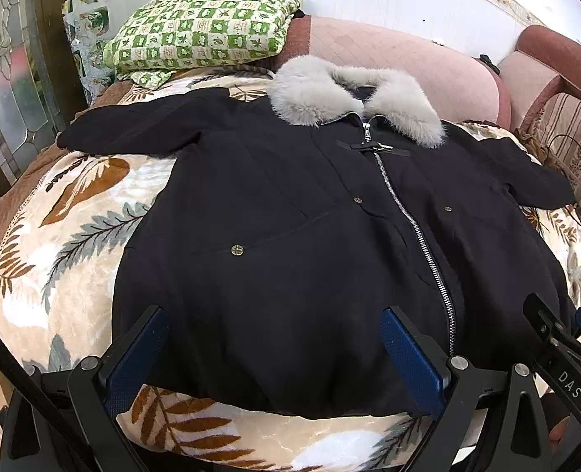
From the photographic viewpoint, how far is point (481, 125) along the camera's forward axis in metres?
0.568

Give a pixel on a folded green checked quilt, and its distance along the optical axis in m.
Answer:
[202, 26], 0.424 m

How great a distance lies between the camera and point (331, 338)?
0.146 m

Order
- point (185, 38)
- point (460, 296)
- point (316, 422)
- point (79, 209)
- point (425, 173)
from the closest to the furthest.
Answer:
point (316, 422) → point (460, 296) → point (79, 209) → point (425, 173) → point (185, 38)

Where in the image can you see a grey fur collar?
[355, 95]

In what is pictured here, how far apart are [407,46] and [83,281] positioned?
2.814ft

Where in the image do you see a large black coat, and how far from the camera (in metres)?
(297, 223), 0.218 metres

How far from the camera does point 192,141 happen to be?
11.79 inches

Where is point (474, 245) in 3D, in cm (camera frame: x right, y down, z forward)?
(19.3, 1.0, 21.8)

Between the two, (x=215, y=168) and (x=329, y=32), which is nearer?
(x=215, y=168)

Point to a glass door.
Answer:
(6,81)

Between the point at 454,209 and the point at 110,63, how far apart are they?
898mm

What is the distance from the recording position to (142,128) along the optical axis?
0.313m

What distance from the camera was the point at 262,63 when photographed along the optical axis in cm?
57.0

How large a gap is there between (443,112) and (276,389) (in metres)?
0.775

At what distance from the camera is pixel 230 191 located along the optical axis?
0.236 m

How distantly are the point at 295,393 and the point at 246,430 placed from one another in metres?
0.071

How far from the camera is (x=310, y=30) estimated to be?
20.66 inches

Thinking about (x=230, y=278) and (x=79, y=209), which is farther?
(x=79, y=209)

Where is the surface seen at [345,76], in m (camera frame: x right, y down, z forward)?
(0.126, -0.350, 0.477)

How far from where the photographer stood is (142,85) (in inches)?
20.44
